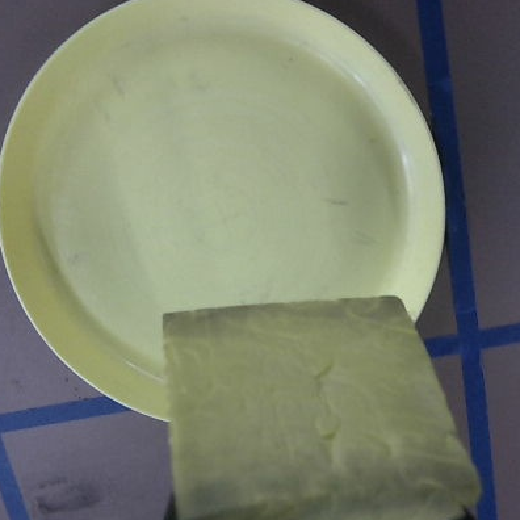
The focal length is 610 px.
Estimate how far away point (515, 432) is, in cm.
29.9
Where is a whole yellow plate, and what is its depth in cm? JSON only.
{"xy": [214, 149], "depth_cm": 25.7}
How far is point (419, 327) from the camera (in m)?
0.283
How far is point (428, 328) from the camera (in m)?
0.283
